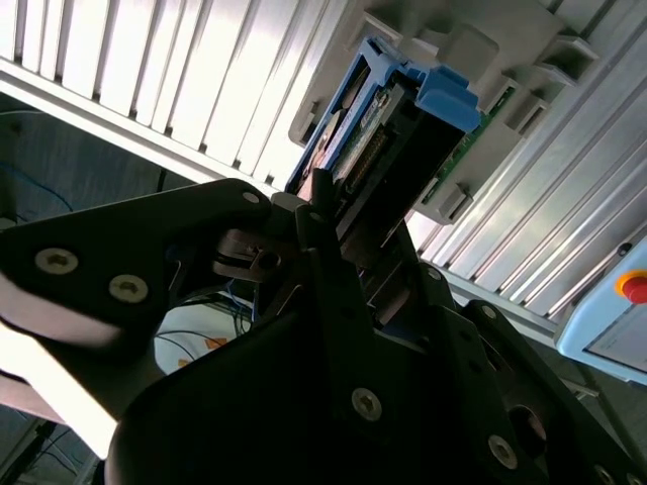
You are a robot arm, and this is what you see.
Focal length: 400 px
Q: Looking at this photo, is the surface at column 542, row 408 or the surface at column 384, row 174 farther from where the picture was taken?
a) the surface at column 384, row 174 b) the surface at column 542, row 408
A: a
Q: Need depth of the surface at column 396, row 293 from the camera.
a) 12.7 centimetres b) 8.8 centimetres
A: a
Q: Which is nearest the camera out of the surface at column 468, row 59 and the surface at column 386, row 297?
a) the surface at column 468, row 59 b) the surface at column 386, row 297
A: b
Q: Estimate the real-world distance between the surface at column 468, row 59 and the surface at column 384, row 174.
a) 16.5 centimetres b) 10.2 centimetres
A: a
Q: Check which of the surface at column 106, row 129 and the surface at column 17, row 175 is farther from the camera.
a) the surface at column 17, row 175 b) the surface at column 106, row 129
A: a
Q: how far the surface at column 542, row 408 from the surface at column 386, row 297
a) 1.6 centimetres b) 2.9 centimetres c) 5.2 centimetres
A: c
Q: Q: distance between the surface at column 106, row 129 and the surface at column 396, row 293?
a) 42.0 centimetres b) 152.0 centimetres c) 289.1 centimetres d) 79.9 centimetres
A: a
